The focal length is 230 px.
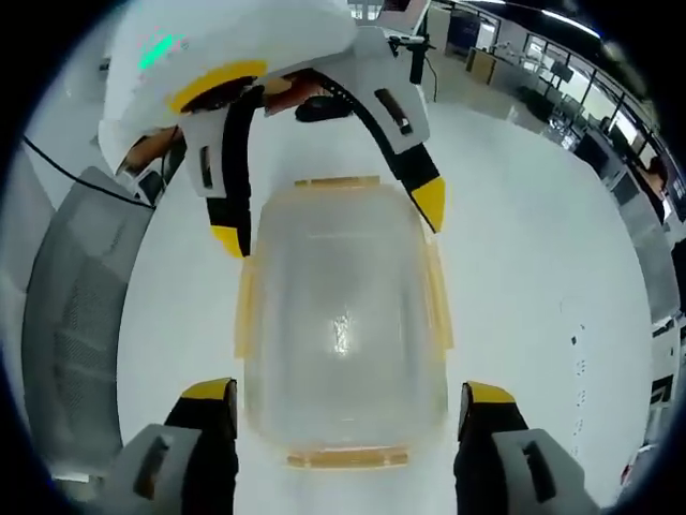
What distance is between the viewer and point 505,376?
158 mm

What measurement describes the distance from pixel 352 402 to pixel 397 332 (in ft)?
0.23

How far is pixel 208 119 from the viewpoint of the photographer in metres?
0.08

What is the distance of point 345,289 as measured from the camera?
0.20 meters

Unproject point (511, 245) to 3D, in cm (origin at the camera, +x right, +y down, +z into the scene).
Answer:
(19.6, -3.5, 21.2)

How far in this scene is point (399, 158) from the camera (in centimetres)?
9.8

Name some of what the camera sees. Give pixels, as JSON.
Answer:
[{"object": "grey mesh chair", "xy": [75, 311]}, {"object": "clear plastic container", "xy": [343, 322]}]

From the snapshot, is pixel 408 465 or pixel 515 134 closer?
pixel 408 465

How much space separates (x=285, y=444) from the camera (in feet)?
0.47

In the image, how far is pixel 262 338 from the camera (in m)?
0.18

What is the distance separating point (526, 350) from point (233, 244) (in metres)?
0.28

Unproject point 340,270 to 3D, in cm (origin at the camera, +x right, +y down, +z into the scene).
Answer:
(-0.5, -0.4, 20.3)

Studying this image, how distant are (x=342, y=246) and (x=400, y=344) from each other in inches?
4.11

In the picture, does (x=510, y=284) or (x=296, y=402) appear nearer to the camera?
(x=296, y=402)

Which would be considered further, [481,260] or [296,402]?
[481,260]

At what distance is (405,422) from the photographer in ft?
0.49

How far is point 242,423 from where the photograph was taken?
0.15 m

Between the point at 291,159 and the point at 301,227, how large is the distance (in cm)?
12.4
